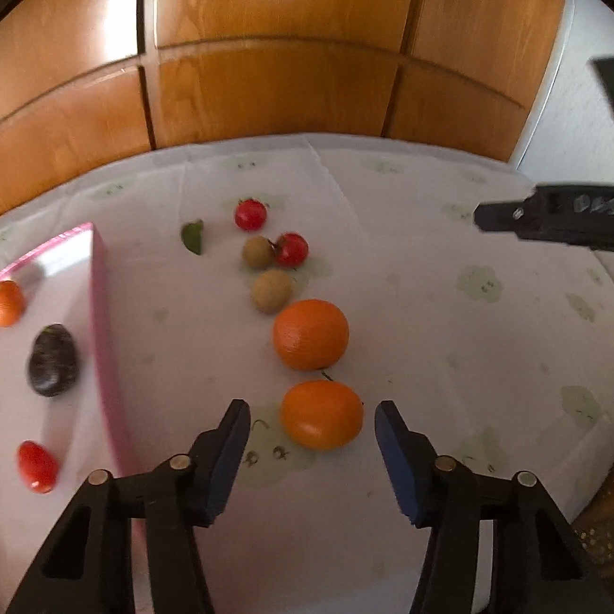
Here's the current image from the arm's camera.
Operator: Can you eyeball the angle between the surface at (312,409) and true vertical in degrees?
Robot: 76
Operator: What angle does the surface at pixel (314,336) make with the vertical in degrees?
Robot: 59
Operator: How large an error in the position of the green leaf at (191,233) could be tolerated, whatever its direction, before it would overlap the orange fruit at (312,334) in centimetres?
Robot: 10.8
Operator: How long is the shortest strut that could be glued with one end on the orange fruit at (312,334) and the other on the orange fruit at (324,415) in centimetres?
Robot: 1.1
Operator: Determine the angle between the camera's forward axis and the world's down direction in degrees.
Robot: 37
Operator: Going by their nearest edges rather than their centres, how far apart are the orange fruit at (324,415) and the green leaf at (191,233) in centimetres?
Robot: 14.1
